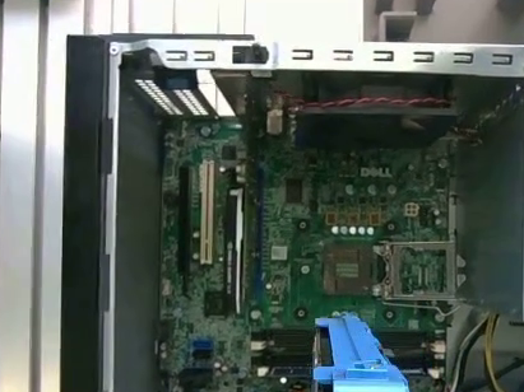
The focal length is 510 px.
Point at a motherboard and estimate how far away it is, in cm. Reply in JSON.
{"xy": [286, 234], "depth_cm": 43.3}
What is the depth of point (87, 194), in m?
0.27
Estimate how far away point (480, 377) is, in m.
0.44
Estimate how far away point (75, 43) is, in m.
0.27
